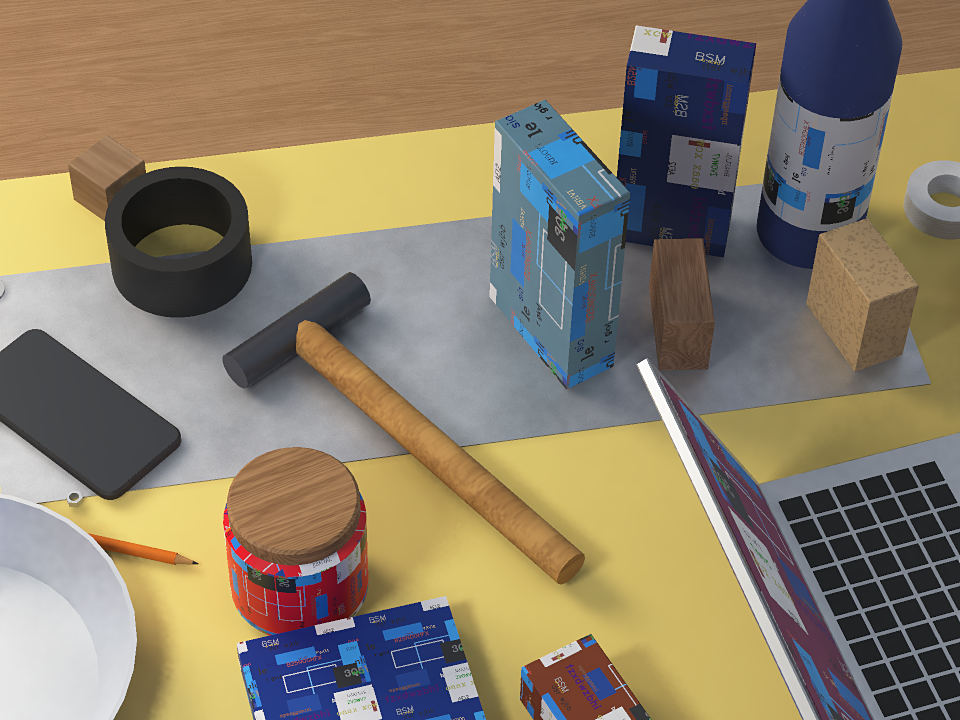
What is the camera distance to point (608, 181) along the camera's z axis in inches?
58.79

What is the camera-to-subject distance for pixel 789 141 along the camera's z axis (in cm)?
160.4

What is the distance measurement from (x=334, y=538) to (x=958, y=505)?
1.368ft

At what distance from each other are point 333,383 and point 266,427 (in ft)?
0.18

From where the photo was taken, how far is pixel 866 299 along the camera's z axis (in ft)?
5.15

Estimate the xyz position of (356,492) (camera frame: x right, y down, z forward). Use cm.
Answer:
(-7.5, 8.0, 143.5)

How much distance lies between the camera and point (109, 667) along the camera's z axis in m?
1.45

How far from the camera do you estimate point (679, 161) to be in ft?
5.32

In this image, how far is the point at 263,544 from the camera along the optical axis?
1.41 m

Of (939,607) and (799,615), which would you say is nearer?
(799,615)

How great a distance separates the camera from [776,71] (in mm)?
2935

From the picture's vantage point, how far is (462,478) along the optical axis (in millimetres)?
1532

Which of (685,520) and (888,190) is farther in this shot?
(888,190)

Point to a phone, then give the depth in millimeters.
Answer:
(80, 416), 1578 millimeters

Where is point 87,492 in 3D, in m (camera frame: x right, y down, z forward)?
(-0.256, 0.086, 1.549)

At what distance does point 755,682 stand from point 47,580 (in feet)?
1.47

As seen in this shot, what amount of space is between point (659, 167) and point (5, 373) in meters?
0.47

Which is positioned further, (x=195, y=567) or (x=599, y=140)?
(x=599, y=140)
